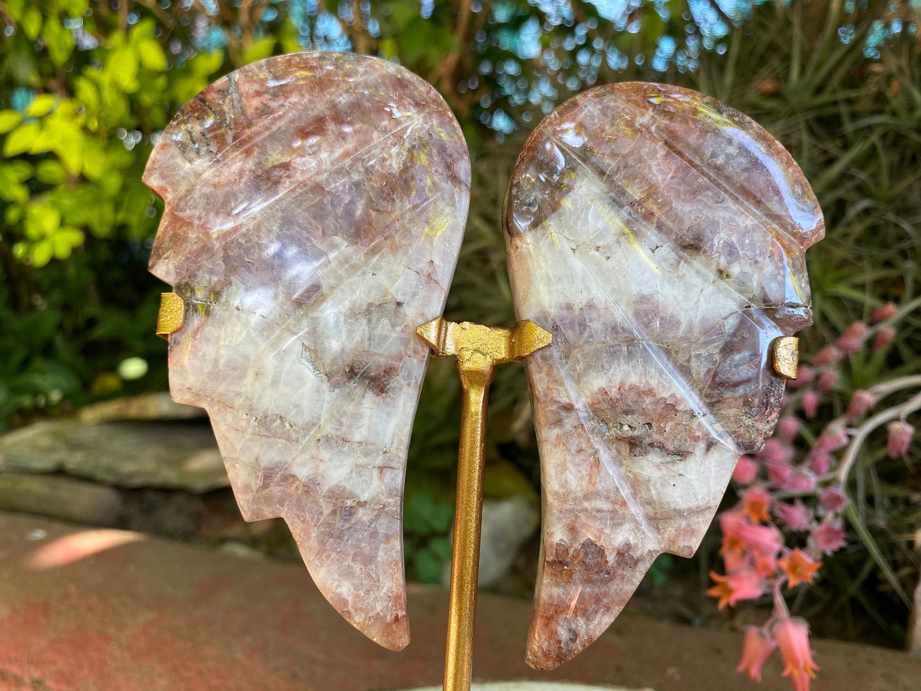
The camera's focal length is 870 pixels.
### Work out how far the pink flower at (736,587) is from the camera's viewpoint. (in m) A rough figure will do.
0.34 metres

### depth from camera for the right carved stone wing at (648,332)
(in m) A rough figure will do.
0.25 metres

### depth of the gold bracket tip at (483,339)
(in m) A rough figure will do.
0.26 metres

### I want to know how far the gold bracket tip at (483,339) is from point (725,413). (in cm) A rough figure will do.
7 centimetres

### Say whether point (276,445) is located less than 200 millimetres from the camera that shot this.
No

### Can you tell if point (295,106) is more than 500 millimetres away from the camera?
No

